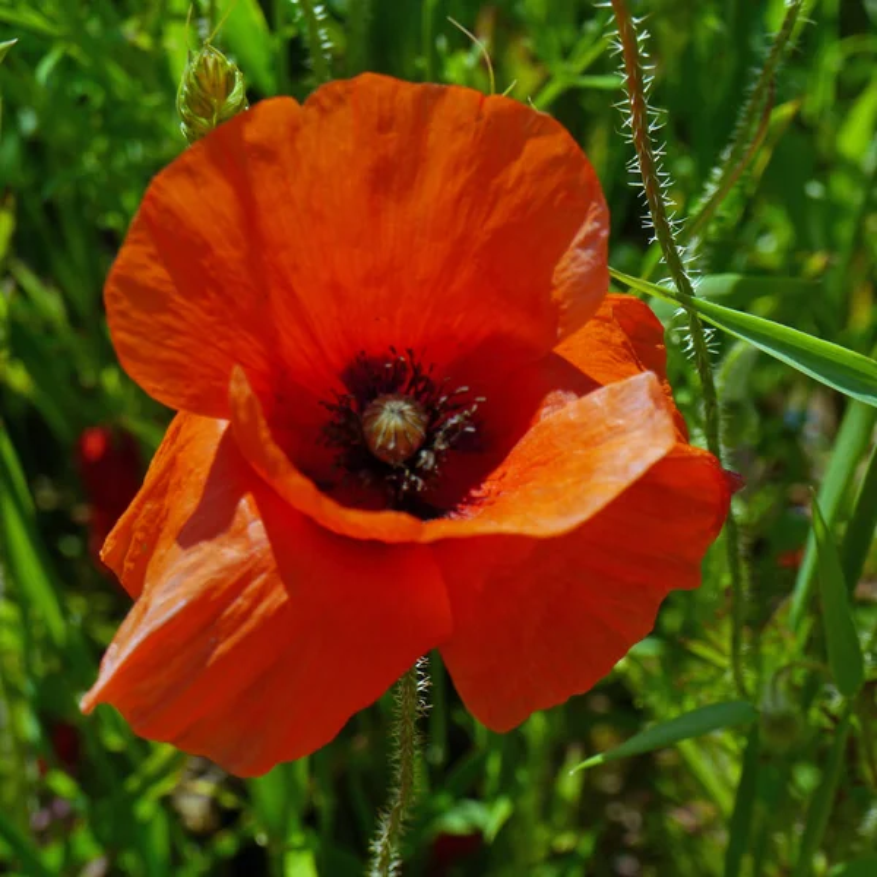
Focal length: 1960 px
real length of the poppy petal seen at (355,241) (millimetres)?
54 mm
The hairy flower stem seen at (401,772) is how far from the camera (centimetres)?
22.3 cm
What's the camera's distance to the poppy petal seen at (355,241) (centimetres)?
21.4 cm
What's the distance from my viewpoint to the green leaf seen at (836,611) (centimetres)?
22.8 cm
